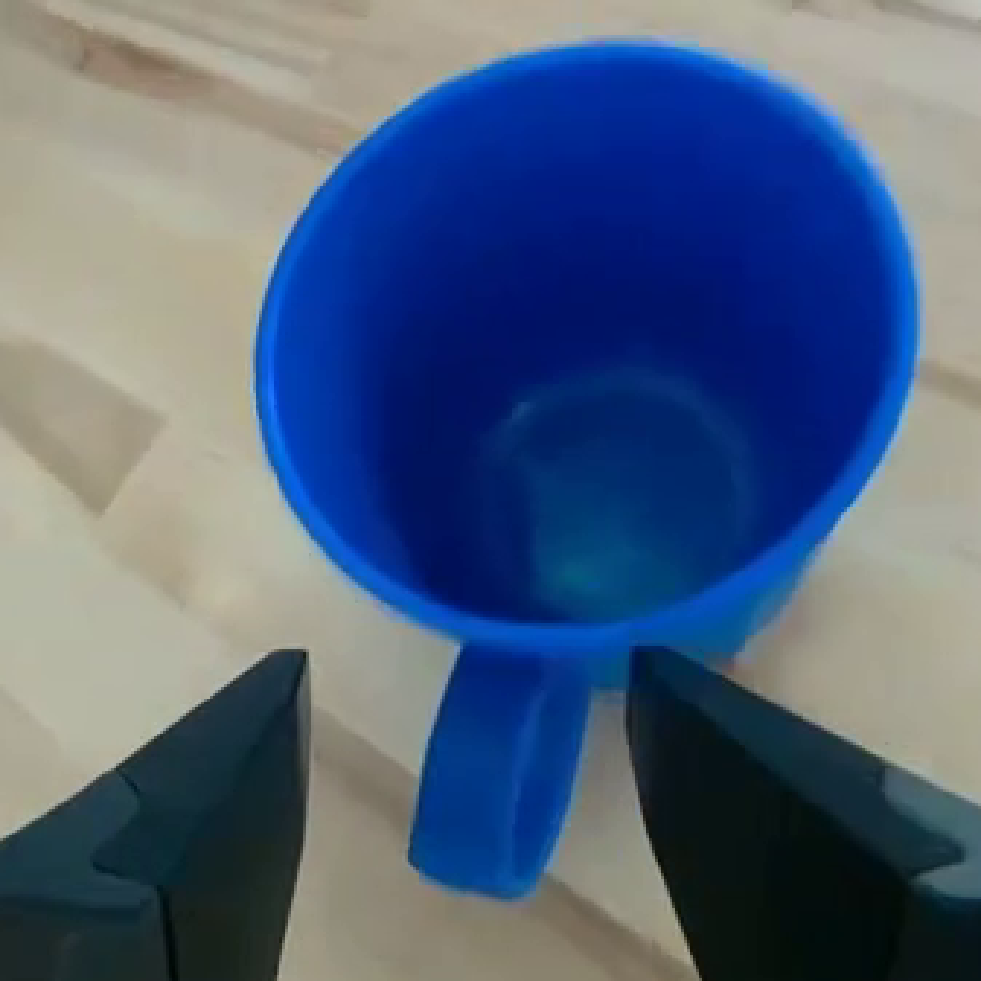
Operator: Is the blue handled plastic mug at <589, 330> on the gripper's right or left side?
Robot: It's right for the blue handled plastic mug at <589, 330>.
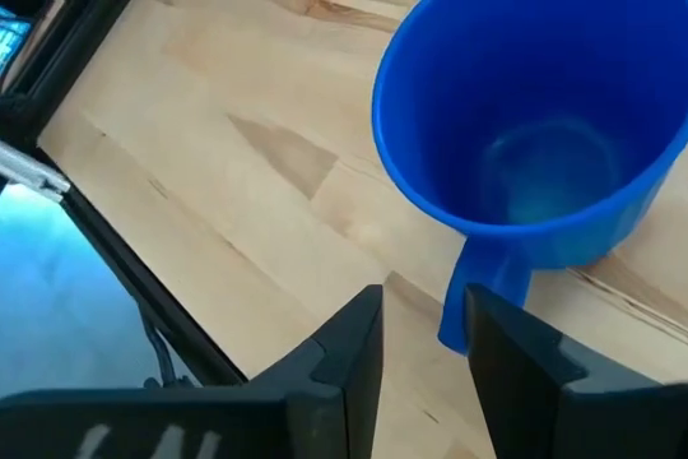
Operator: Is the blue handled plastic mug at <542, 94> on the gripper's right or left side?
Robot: It's right for the blue handled plastic mug at <542, 94>.
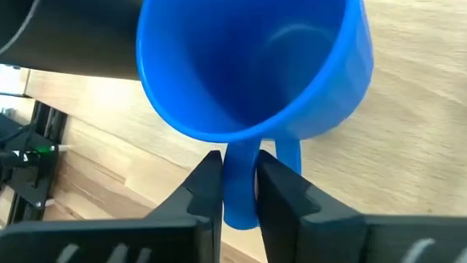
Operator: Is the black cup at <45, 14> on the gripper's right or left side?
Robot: It's left for the black cup at <45, 14>.
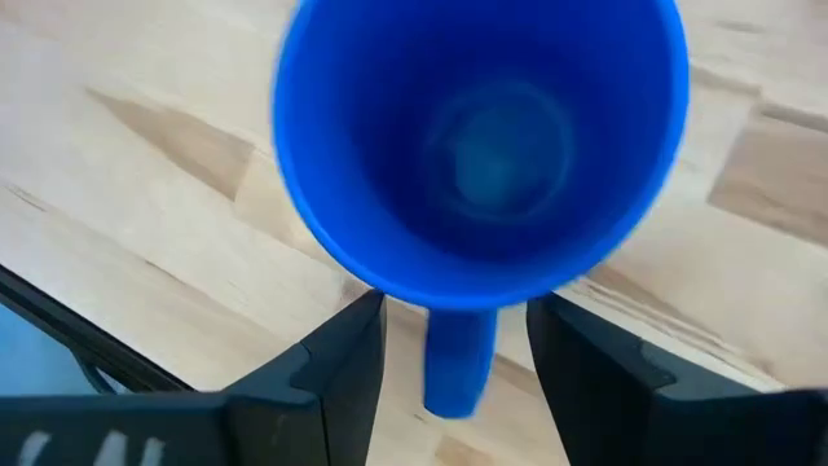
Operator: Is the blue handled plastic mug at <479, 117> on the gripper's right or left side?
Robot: It's right for the blue handled plastic mug at <479, 117>.
